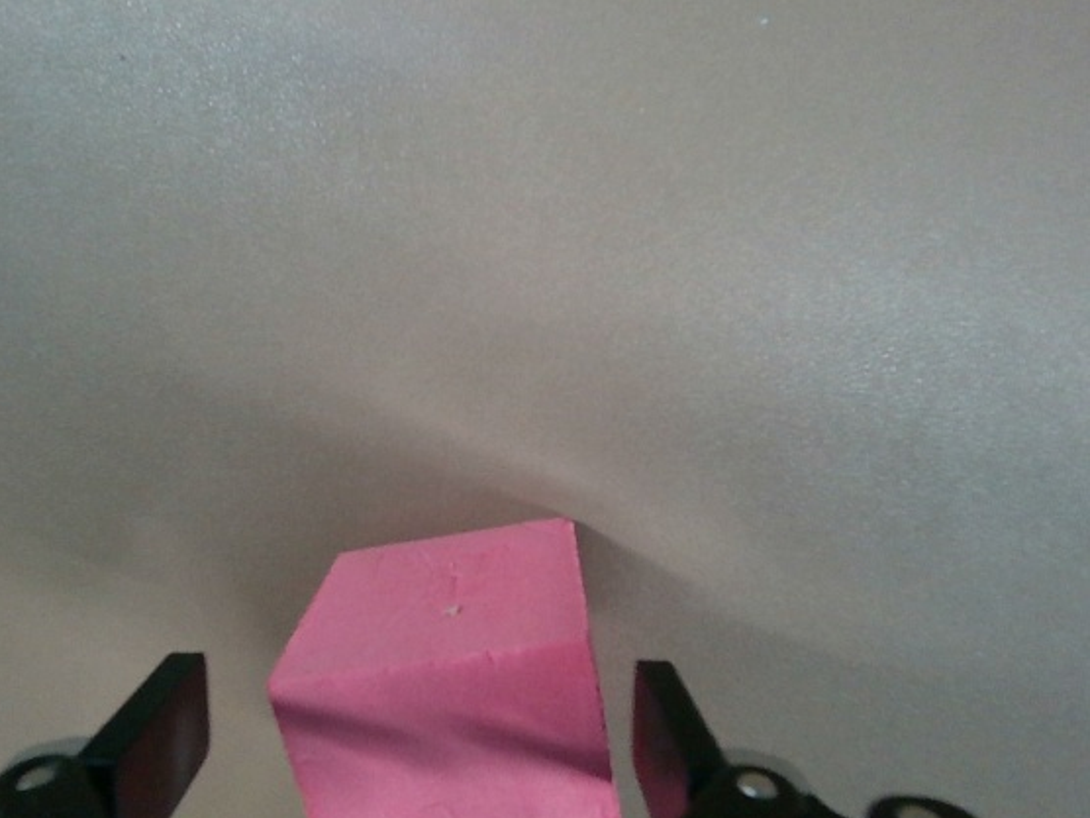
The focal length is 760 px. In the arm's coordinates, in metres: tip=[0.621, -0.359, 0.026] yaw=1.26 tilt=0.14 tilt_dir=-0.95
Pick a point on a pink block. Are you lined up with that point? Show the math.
Pink block: at (434, 685)
Where the gripper would land: (421, 701)
Gap right in the picture ≈ 0.006 m
Gap up in the picture ≈ 0.020 m
Picture right, in the arm's axes = (cos(yaw), sin(yaw)) = (cos(1.26), sin(1.26)) = (0.306, 0.952)
Picture up, in the arm's axes = (-sin(yaw), cos(yaw)) = (-0.952, 0.306)
Move = gap right × picture right + gap up × picture up = 0.006 × (0.306, 0.952) + 0.020 × (-0.952, 0.306) = (-0.017, 0.012) m
New position = tip + move = (0.621, -0.359) + (-0.017, 0.012) = (0.604, -0.347) m
Length of the move = √((-0.017)² + 0.012²) = 0.021 m
Lined up (within 0.02 m)? 0.021 ≥ 0.02, so no
